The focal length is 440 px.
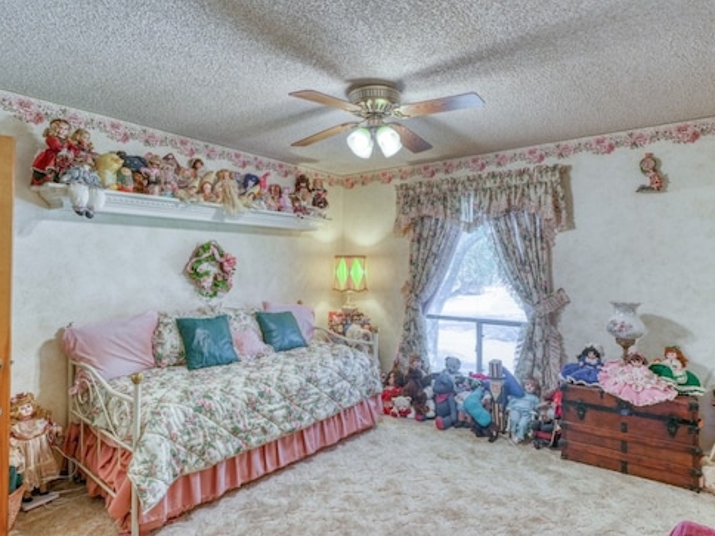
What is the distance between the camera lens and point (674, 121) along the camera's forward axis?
3305 millimetres

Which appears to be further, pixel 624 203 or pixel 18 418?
pixel 624 203

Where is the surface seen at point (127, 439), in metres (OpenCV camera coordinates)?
(-1.27, 0.94, 2.44)

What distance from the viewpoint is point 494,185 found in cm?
413

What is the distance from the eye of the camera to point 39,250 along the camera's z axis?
298 centimetres

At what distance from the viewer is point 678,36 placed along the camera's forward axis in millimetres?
2054

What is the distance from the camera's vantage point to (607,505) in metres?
2.66

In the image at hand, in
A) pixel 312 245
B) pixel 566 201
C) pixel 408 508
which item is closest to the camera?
pixel 408 508

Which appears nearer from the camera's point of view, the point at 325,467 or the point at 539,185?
the point at 325,467

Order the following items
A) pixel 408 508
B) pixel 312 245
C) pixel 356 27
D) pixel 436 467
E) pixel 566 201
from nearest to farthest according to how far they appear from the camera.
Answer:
pixel 356 27 → pixel 408 508 → pixel 436 467 → pixel 566 201 → pixel 312 245

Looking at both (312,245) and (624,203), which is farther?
(312,245)

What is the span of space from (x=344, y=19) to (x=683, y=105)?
250 cm

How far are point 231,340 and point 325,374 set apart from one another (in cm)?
81

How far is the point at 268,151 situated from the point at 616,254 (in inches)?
127

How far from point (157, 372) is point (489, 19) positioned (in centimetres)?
298

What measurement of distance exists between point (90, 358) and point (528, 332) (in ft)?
11.4

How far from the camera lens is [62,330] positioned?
3.08 metres

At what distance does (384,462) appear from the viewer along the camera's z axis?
3.25 meters

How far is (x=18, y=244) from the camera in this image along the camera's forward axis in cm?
289

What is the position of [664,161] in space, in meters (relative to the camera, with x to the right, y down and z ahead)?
(2.41, -0.84, 3.41)

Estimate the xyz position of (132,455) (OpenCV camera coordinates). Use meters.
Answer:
(-1.20, 1.00, 2.36)

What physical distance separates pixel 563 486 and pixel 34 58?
13.2ft

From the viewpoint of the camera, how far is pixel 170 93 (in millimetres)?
2812
